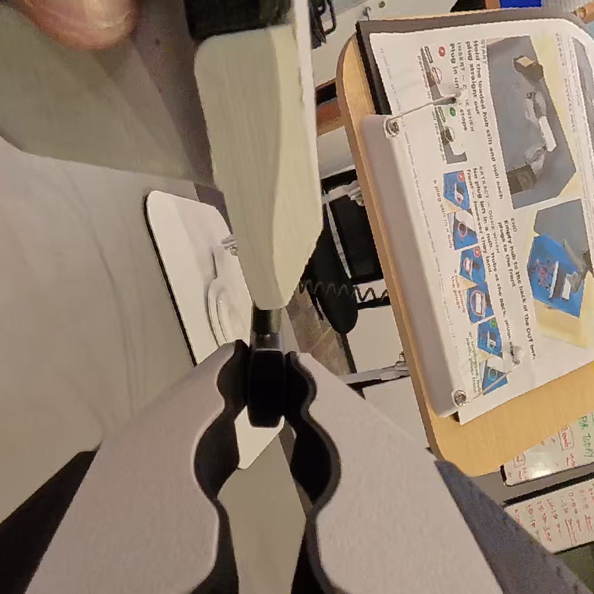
Pixel 475,365 has a depth from the camera of 42 cm.
Measured in 3D, the distance from pixel 419,306 to the instruction board at 523,215 is 14 cm.
The Euclidean distance from pixel 332,116 to pixel 475,365 measures 187 cm.
Along the optical axis, pixel 569,487 is offset behind the instruction board at 523,215 by 112 cm.
The straight-line distance between pixel 298,22 and pixel 569,487 is 182 cm.
Pixel 174,228 lies at a distance from pixel 589,520 of about 173 cm.
Between pixel 419,306 and pixel 332,116, the greater distance from the camera belongs to pixel 332,116.
